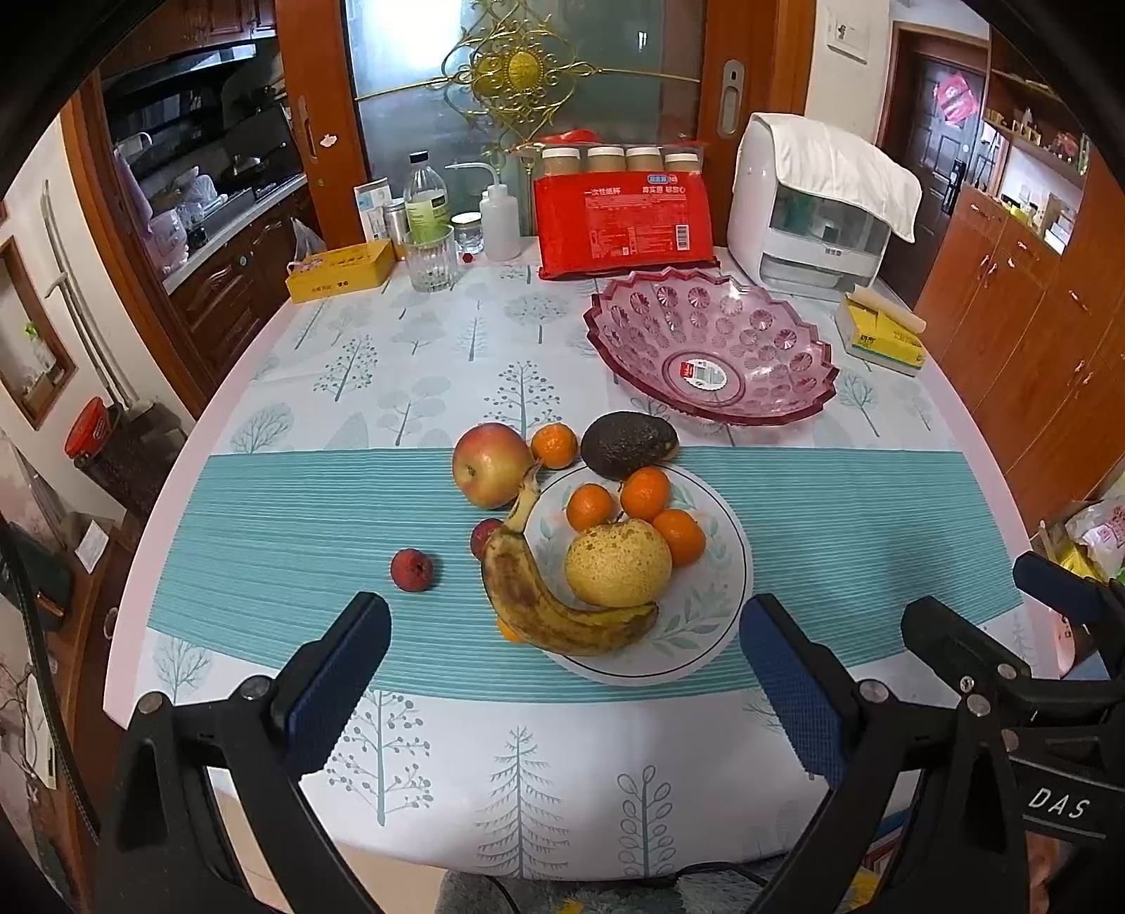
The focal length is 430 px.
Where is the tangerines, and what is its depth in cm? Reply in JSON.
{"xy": [644, 493], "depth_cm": 33.1}
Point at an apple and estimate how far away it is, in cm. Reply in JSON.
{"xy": [489, 465], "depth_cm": 32.9}
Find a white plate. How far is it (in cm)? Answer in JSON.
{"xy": [728, 563], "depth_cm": 33.3}
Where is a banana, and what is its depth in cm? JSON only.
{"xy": [556, 616], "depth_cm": 25.8}
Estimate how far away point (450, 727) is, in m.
0.26
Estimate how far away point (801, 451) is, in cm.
40.3
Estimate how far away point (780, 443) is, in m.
0.41
